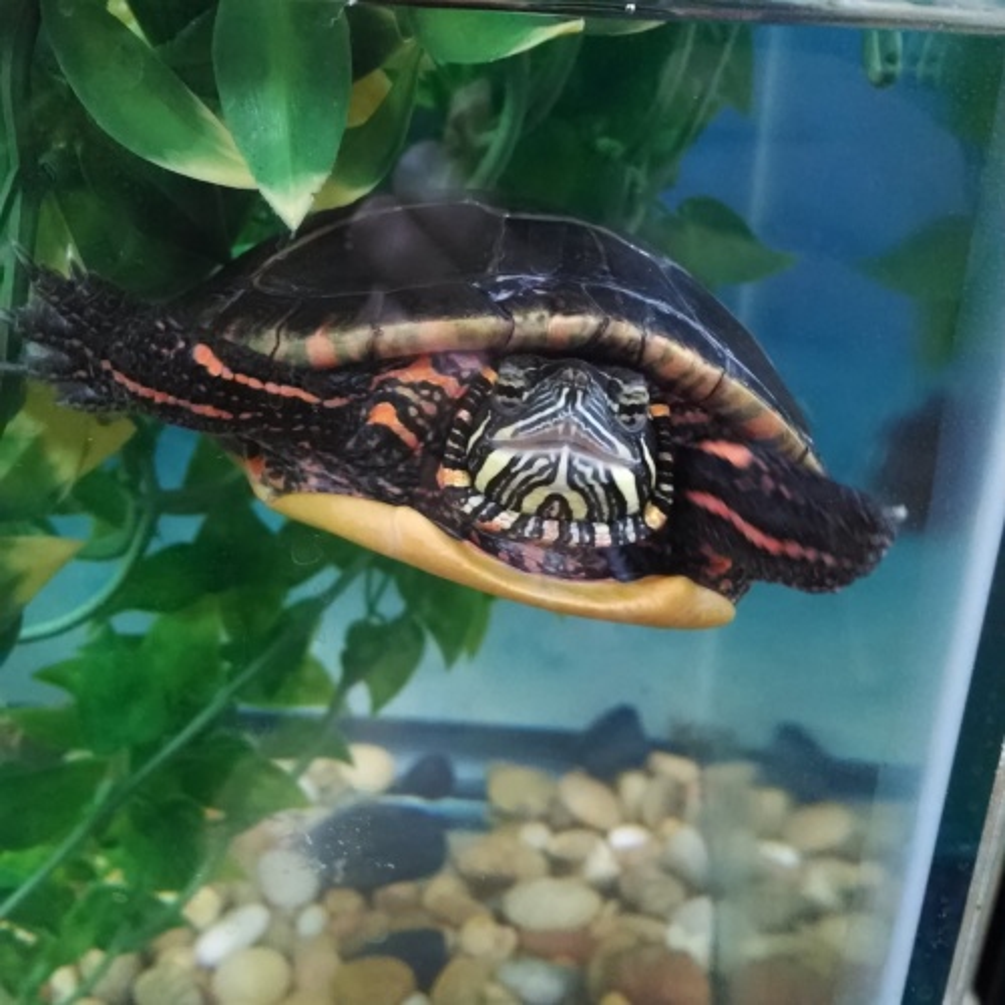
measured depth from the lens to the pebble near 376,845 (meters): 0.475
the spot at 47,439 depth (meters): 0.400
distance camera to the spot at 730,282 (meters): 0.460
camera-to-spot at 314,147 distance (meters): 0.359
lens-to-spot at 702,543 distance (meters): 0.405
